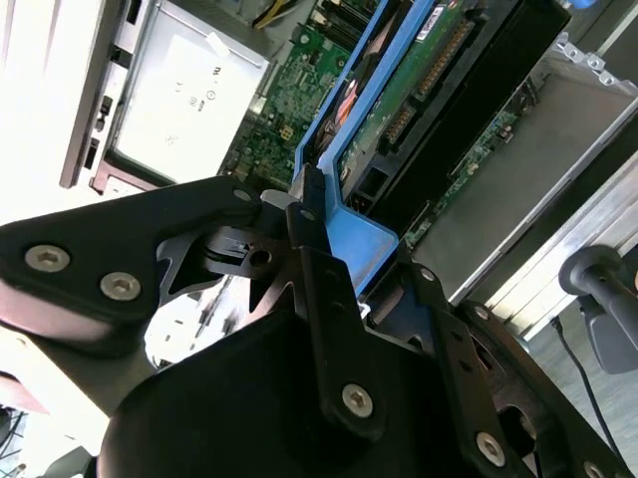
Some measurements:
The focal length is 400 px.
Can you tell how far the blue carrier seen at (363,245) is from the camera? 13.1 centimetres
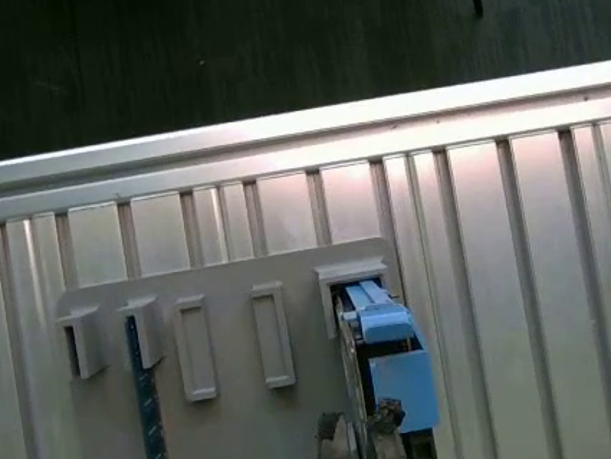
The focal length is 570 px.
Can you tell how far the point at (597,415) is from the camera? 35.1 centimetres
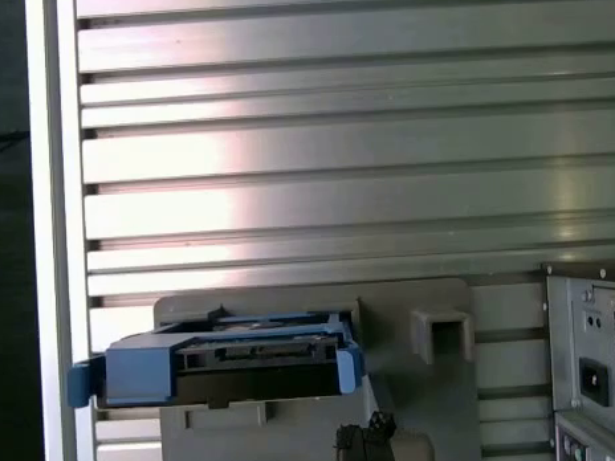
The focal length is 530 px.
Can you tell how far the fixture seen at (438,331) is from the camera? 34.2 centimetres
